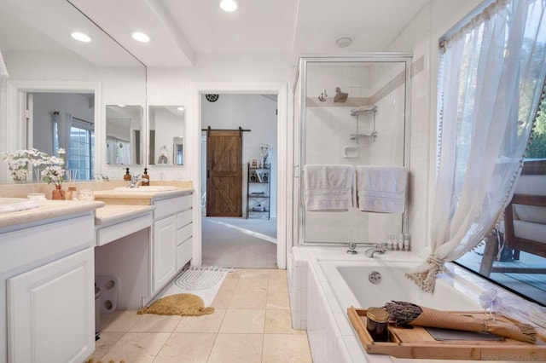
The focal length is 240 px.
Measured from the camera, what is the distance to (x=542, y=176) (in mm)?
973

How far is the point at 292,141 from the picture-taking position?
104 inches

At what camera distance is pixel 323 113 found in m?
2.46

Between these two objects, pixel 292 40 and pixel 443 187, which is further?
pixel 292 40

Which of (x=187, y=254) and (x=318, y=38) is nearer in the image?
(x=318, y=38)

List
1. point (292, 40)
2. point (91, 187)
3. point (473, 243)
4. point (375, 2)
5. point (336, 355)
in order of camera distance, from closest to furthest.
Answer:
1. point (336, 355)
2. point (473, 243)
3. point (375, 2)
4. point (91, 187)
5. point (292, 40)

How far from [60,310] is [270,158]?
5057 millimetres

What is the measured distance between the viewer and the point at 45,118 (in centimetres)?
161

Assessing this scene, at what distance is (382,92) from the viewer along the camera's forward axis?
2.22 m

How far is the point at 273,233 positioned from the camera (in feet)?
13.8

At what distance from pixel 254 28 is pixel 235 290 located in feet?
7.95

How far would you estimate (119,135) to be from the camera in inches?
96.9

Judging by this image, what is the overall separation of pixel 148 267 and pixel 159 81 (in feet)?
6.56

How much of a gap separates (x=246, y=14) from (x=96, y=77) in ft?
4.58

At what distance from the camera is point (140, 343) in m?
1.50

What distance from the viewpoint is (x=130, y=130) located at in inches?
102

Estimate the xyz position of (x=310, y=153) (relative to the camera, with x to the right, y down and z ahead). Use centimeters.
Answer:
(36, -27, 233)

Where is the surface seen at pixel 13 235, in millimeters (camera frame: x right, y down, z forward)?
(-900, 188, 841)

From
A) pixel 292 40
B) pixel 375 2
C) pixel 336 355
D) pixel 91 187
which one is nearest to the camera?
pixel 336 355

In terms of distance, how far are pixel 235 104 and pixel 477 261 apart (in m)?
5.40

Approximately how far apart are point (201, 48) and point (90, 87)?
1.15 m

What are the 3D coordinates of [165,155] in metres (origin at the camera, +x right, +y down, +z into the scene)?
(-1.21, -0.29, 2.73)

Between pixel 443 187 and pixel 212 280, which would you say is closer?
pixel 443 187
